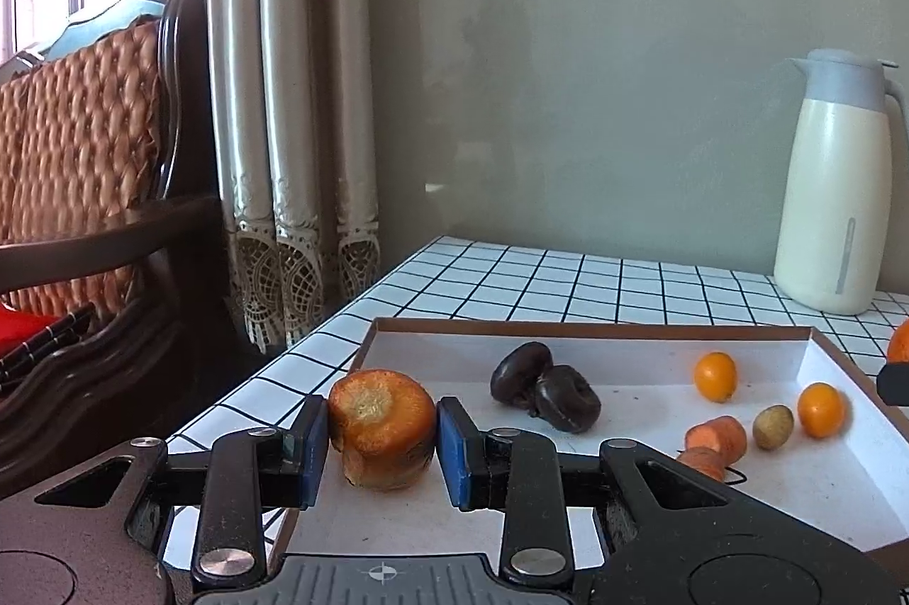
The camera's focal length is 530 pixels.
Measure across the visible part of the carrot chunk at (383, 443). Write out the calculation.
Real size ~ 3.6 cm
Endpoints: (383, 368), (383, 492)
Apparent size = 492 - 368 = 124 px
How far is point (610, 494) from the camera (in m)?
0.083
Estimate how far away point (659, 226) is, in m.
0.593
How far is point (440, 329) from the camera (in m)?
0.350
